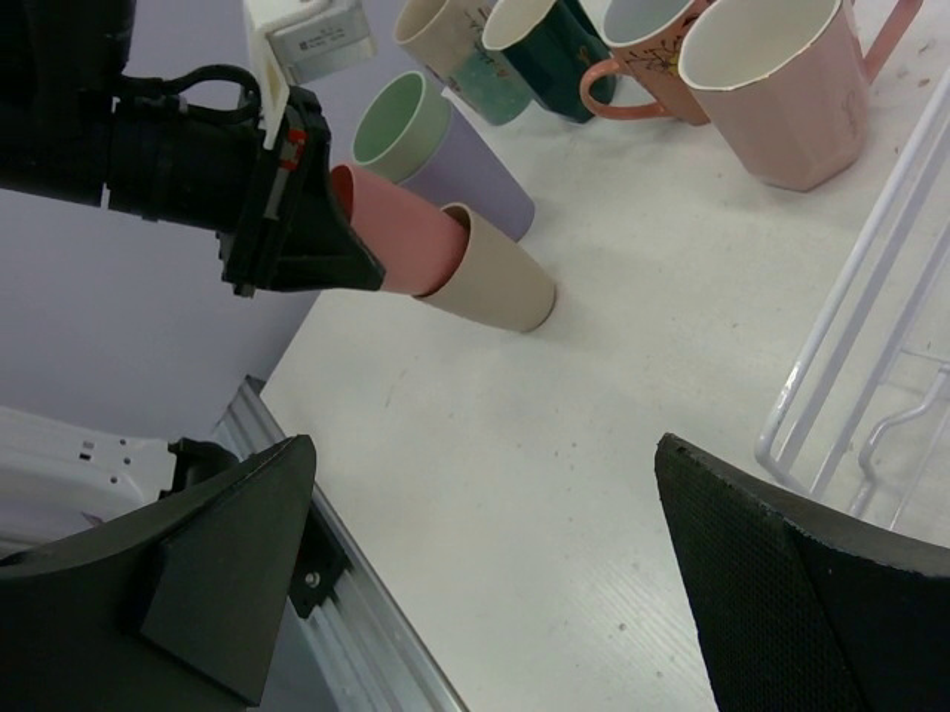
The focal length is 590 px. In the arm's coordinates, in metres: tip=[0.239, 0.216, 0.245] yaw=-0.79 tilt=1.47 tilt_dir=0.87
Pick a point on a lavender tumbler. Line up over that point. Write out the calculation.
Lavender tumbler: at (472, 175)
Spot straight below the gripper: (778, 581)
Offset right in the image: about -0.131 m
Offset up in the image: about 0.323 m
Image right, in the arm's axes = (cos(yaw), sin(yaw)) = (cos(-0.79), sin(-0.79)) = (0.704, -0.710)
Image up, in the arm's axes = (-sin(yaw), cos(yaw)) = (0.710, 0.704)
Move = offset right * image right + offset up * image up = -0.131 * (0.704, -0.710) + 0.323 * (0.710, 0.704) = (0.137, 0.320) m
Target = tip + move = (0.239, 0.216) + (0.137, 0.320) = (0.376, 0.536) m
Length of the move = sqrt(0.137^2 + 0.320^2) = 0.348 m
Already lined up (within 0.02 m)? 0.348 >= 0.02, so no
